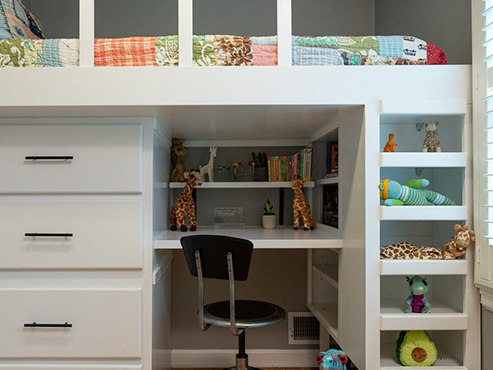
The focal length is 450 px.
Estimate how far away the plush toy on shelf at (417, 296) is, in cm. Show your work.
Endpoints: (417, 275), (417, 313)
Real size ≈ 14.5 cm
Size in the image = 313 - 275 = 38 px
Distance = focal length · real size / size in the image = 450 · 14.5 / 38 = 171.7 cm
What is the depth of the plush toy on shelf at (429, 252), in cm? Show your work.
Endpoints: (383, 258), (474, 230)
Real size ≈ 36.1 cm
Size in the image = √((474 - 383)² + (258 - 230)²) = 95 px
Distance = focal length · real size / size in the image = 450 · 36.1 / 95 = 171.0 cm
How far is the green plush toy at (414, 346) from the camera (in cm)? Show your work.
Endpoints: (395, 349), (437, 349)
Real size ≈ 15.8 cm
Size in the image = 437 - 395 = 42 px
Distance = focal length · real size / size in the image = 450 · 15.8 / 42 = 169.3 cm
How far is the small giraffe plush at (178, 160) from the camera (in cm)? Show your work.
Endpoints: (178, 138), (176, 182)
Real size ≈ 26.0 cm
Size in the image = √((178 - 176)² + (182 - 138)²) = 44 px
Distance = focal length · real size / size in the image = 450 · 26.0 / 44 = 265.9 cm
